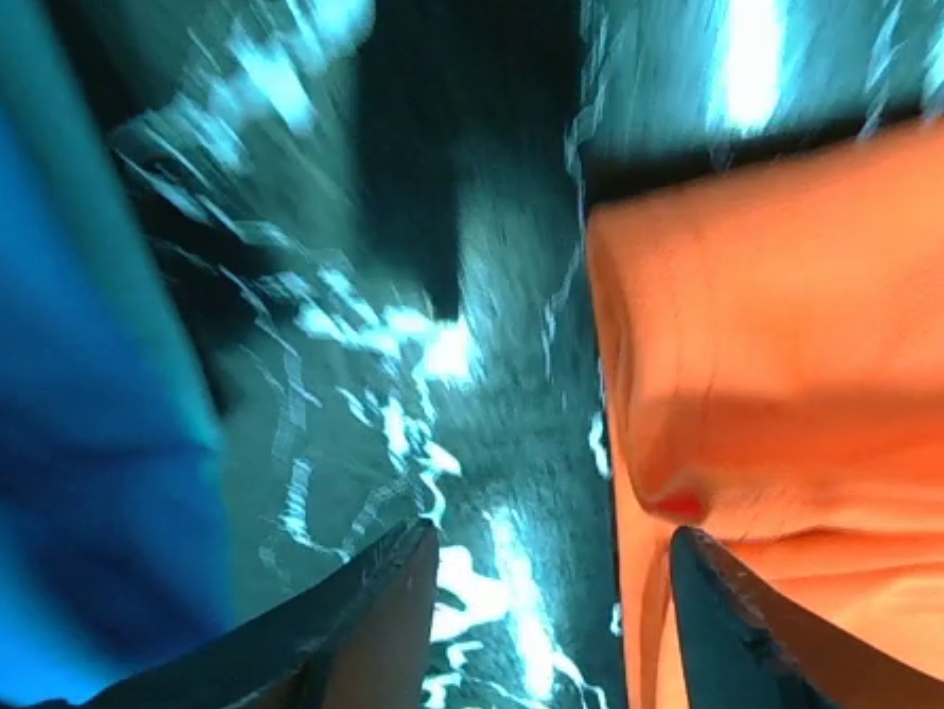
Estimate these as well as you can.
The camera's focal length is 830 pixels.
**how far sideways is the orange cloth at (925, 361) from the tool tip
Reply in plain English.**
Approximately 7.6 cm right.

**The orange cloth: still ahead of the fingertips after they advance 9.1 cm in the direction they face? Answer yes or no.**
No

